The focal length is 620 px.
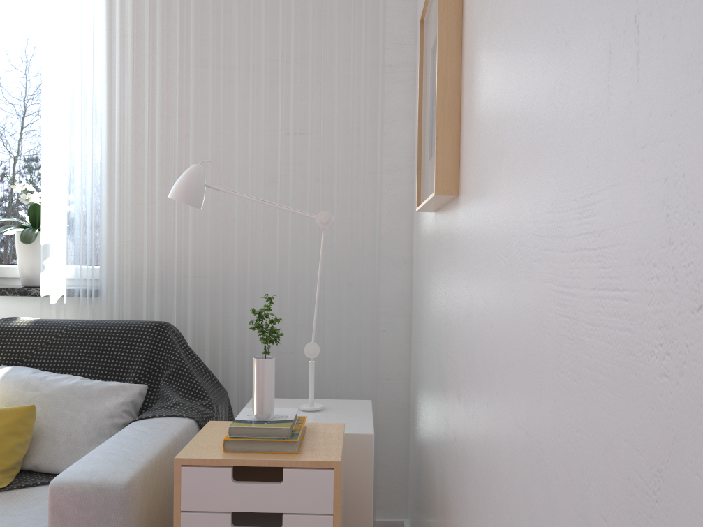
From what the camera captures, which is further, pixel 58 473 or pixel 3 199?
pixel 3 199

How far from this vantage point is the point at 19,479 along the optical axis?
163cm

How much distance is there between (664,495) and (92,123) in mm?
2337

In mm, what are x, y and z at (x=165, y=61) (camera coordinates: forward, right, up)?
(2302, -688, 747)

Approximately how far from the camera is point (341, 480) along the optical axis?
129cm

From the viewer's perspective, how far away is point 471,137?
1133 millimetres

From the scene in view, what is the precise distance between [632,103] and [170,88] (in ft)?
6.93

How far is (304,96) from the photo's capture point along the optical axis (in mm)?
2296

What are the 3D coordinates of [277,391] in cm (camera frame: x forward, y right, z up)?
(233, -28, -48)

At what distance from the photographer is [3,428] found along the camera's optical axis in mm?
1607

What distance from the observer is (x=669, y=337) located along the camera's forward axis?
0.39 m

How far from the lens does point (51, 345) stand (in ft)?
6.66

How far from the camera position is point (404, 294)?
2.38 meters

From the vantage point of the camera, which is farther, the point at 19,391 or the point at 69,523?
the point at 19,391

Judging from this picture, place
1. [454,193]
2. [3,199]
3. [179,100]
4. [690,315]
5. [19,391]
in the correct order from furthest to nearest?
[3,199], [179,100], [19,391], [454,193], [690,315]

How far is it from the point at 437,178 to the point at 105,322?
4.44 ft

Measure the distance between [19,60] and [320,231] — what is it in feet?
5.05

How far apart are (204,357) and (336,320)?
1.68 ft

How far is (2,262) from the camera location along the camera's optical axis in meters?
2.66

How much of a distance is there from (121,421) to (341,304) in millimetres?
873

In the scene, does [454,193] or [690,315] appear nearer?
[690,315]

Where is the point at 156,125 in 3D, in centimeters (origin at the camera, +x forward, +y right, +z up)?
(231, -72, 51)

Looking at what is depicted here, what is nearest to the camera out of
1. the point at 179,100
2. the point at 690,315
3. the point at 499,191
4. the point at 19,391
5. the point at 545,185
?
the point at 690,315
